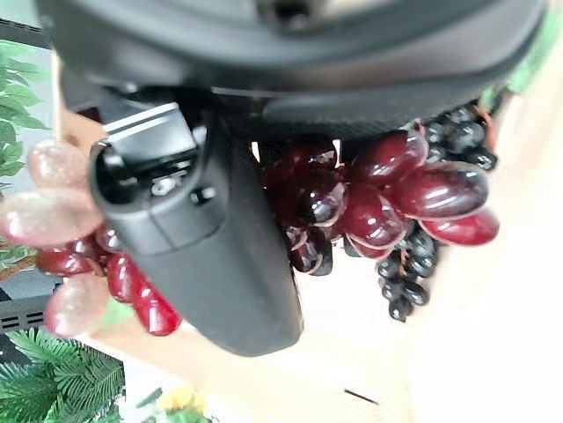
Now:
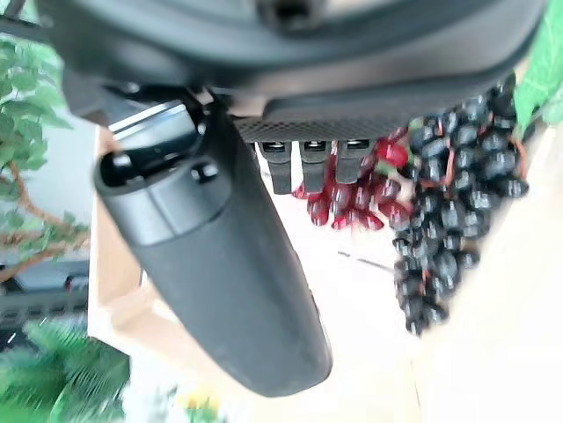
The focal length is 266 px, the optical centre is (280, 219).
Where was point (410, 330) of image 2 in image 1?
[393, 315]
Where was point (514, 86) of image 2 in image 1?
hidden
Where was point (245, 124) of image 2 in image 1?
on the gripper
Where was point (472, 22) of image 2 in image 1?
on the gripper
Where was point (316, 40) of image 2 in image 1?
on the gripper
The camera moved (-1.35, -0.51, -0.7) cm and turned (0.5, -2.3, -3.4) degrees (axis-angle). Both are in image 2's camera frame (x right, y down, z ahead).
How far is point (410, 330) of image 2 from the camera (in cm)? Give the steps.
Same point in image 1: (393, 315)
Lens distortion: small
Corrected for the turn = (393, 315) rotated by (-0.5, 2.3, 3.4) degrees = (400, 326)
Disparity in x = 400 - 410 = -10 px
Pixels from centre = 400 - 280 = 120 px
Depth = (focal length * move right - pixels from centre * move ahead) / disparity = (266 * (-1.35) - 120 * (-0.7)) / (-10) = (-359.1 - (-84)) / (-10) = -275.1 / (-10) = 27.5 cm
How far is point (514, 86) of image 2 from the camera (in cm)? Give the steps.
Same point in image 1: hidden, so can't triangulate
Depth ~ 19.8 cm
